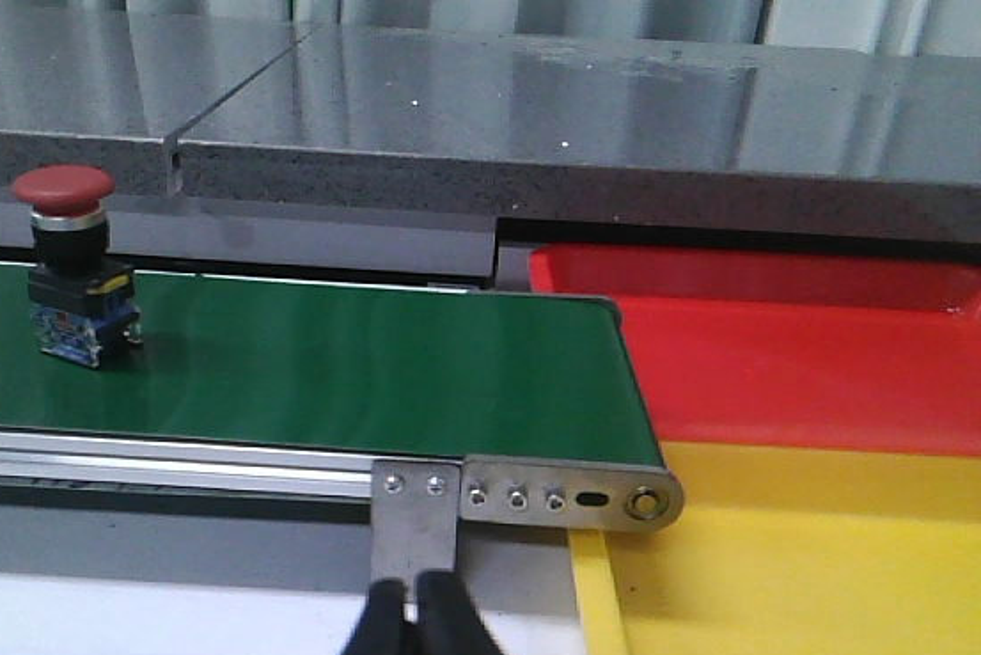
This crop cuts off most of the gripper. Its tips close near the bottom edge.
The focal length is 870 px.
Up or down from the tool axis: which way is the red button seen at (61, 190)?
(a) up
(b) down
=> a
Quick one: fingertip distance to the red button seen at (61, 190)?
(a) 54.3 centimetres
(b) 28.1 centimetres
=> b
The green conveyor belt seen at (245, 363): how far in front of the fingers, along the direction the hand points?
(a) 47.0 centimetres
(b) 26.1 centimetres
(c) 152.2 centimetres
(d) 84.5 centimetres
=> b
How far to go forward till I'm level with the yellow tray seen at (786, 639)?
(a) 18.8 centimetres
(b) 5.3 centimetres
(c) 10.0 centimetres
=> a
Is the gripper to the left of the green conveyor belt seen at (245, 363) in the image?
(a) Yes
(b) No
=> b
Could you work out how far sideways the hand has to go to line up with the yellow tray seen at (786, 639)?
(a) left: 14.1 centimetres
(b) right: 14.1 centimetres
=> b
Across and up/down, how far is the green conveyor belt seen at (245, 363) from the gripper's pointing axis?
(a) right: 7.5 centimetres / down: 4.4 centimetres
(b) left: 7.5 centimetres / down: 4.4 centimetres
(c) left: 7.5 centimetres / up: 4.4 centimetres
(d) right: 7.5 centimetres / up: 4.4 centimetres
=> b
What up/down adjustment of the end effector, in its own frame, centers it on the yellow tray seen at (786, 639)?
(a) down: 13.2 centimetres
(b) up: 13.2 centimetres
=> a
